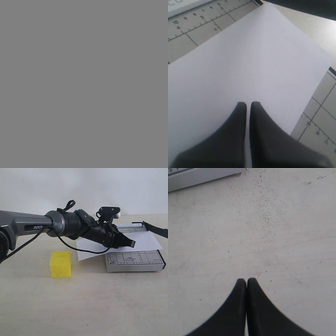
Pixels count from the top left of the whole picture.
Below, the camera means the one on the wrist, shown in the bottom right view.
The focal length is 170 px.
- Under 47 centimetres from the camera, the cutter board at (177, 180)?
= Yes
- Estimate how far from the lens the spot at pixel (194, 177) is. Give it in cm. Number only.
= 22.3
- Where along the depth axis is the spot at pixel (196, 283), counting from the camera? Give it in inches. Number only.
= 9.2
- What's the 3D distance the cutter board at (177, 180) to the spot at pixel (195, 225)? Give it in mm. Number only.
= 62
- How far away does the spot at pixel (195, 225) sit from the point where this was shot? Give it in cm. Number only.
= 24.3
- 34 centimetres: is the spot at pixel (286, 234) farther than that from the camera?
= No
